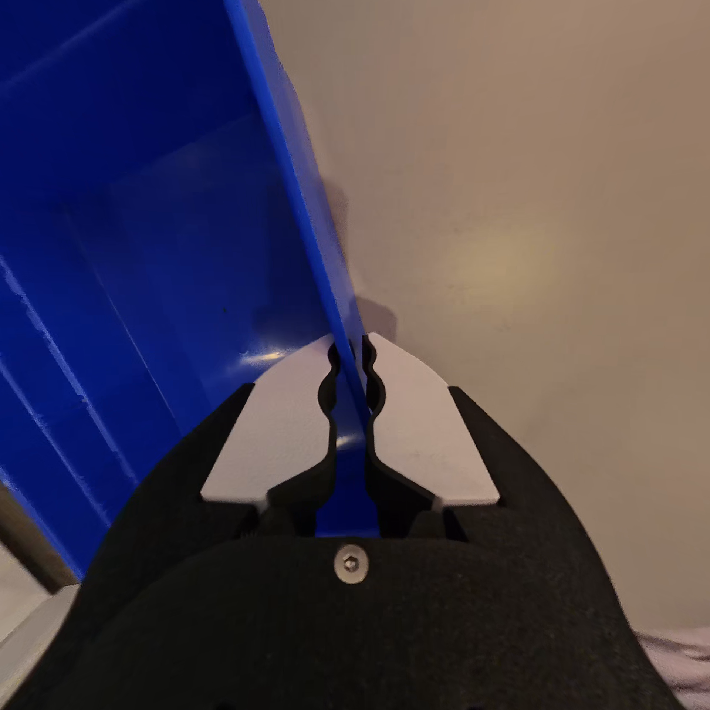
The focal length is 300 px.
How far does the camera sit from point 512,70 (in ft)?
0.489

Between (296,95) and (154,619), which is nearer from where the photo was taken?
(154,619)

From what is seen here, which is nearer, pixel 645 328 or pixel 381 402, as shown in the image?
pixel 381 402

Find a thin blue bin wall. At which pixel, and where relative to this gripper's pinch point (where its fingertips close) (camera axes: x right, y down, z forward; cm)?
(296, 215), offset (-1.9, -4.0, -4.3)

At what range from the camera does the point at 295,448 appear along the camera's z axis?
0.243 ft

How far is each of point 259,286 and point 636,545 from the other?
0.341 m

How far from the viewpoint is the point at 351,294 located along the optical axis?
0.171 m

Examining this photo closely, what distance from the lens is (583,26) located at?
0.140 metres

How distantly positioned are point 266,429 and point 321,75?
19.2 centimetres

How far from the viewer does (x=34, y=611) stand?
5.530 ft

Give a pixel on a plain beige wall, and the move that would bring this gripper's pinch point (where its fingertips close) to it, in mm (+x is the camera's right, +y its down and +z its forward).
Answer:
[519, 192], offset (92, -83, 21)

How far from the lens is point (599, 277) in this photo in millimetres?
172

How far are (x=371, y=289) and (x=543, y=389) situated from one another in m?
0.133

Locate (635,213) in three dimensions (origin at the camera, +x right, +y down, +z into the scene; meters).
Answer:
(0.150, -0.076, 0.160)

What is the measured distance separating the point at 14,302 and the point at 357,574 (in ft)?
0.843

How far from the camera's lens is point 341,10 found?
152 mm

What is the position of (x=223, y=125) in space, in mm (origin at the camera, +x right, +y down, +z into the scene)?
(-77, -135, 175)

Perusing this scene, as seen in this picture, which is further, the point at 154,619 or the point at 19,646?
the point at 19,646

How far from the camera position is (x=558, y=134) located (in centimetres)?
15.4
